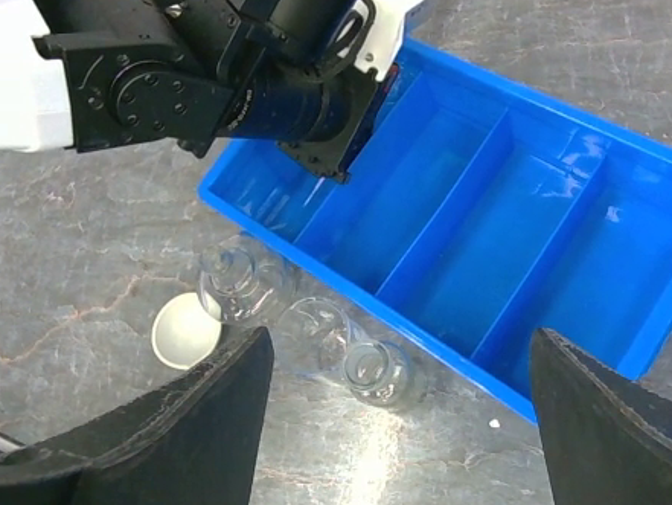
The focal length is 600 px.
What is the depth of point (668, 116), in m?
0.485
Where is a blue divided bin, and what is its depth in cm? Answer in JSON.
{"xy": [499, 212], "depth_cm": 48.7}
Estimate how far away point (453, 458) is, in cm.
43.4
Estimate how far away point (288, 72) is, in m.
0.353
